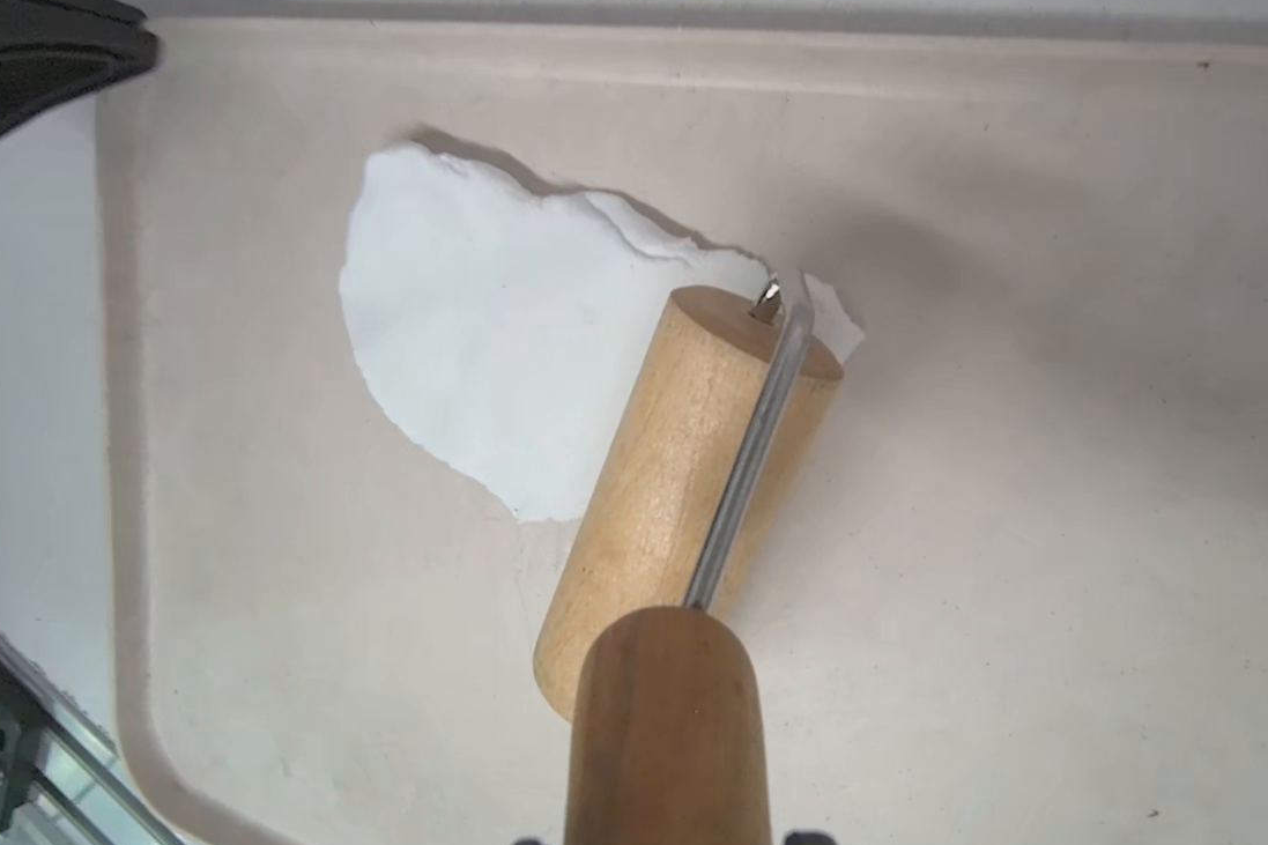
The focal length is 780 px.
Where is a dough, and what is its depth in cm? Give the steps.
Pixel: (508, 290)
Opposite edges: (408, 436), (588, 192)
Span in the image = sqrt((588 - 408)^2 + (436 - 192)^2) = 303 px
Actual span ≈ 9.1 cm
Distance = focal length * actual span / span in the image = 780 * 9.1 / 303 = 23.4 cm
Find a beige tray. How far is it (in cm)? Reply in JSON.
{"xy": [1231, 290], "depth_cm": 16.2}
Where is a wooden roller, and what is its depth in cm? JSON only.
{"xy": [676, 439], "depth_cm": 15.3}
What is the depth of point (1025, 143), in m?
0.173
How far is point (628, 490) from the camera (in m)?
0.161
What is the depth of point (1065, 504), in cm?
17.9
